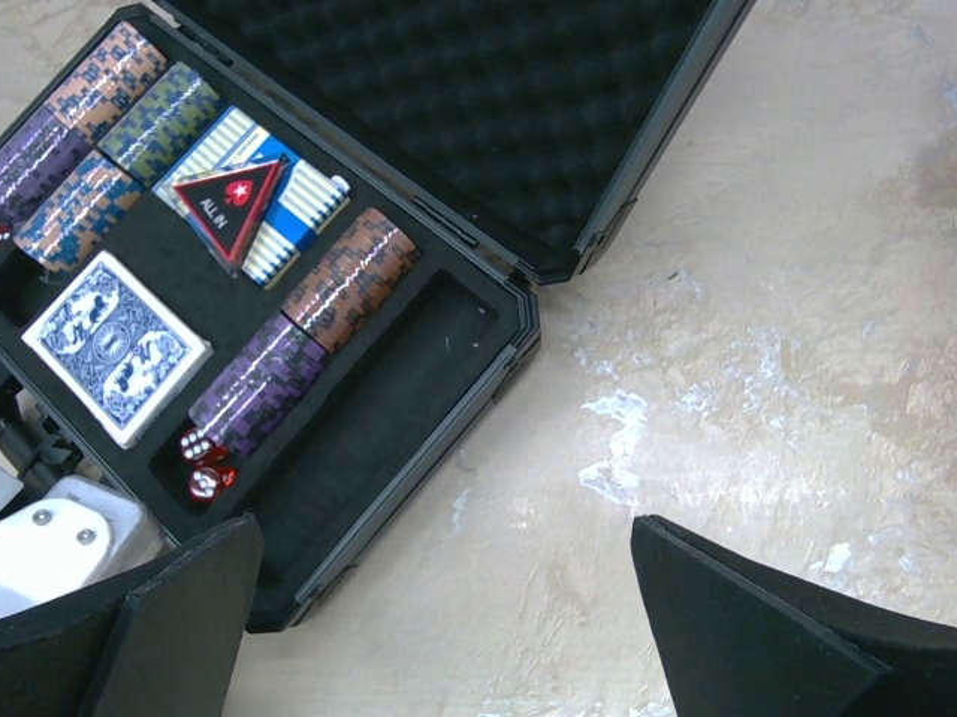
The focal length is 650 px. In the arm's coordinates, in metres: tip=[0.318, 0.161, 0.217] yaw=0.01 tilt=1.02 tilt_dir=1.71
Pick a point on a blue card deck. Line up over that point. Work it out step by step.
Blue card deck: at (106, 336)
Spot straight below the gripper: (526, 536)
Gap right in the image ≈ -0.211 m
Gap up in the image ≈ 0.102 m
Image right, in the arm's axes = (cos(yaw), sin(yaw)) = (cos(0.01), sin(0.01)) = (1.000, 0.010)
Image up, in the arm's axes = (-sin(yaw), cos(yaw)) = (-0.010, 1.000)
Move = gap right × image right + gap up × image up = -0.211 × (1.000, 0.010) + 0.102 × (-0.010, 1.000) = (-0.212, 0.100) m
Target = tip + move = (0.318, 0.161) + (-0.212, 0.100) = (0.106, 0.261) m
Length of the move = √((-0.212)² + 0.100²) = 0.234 m
Lined up already (within 0.02 m)? 0.234 ≥ 0.02, so no
